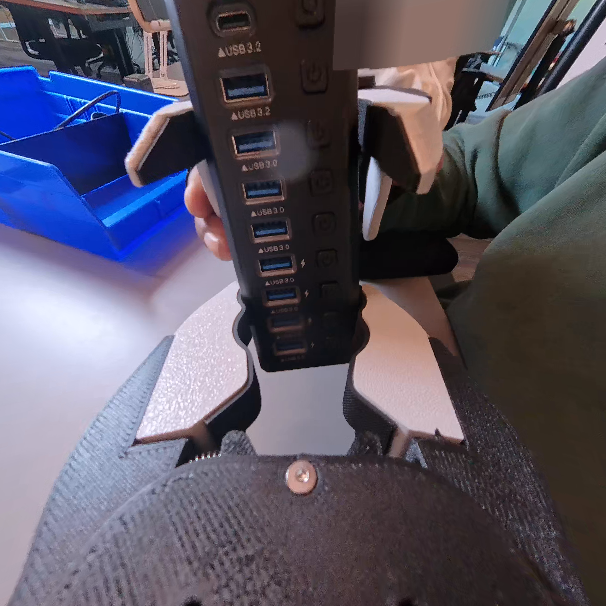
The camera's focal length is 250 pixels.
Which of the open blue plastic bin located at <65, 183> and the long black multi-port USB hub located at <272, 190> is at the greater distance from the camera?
The open blue plastic bin, I'd say.

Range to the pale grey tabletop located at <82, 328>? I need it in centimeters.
It's 21.7 cm away.

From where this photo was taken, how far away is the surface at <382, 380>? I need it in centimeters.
Depth: 7.5 cm.

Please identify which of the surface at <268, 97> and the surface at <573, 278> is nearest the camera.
the surface at <268, 97>

